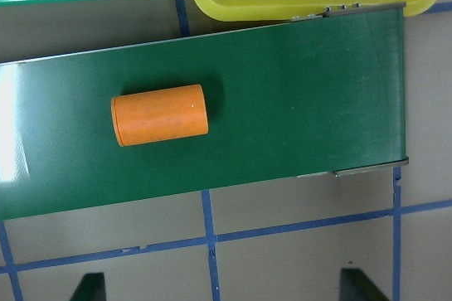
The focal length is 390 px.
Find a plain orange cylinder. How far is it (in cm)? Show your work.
Location: (167, 114)
Opposite edges: (113, 122), (204, 108)
Apparent span = sqrt((204 - 113)^2 + (122 - 108)^2) = 92 px
Actual span: about 7.9 cm
Distance = focal length * actual span / apparent span = 390 * 7.9 / 92 = 33.5 cm
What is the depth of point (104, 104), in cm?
36.3
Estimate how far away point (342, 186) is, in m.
0.471
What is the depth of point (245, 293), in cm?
49.7
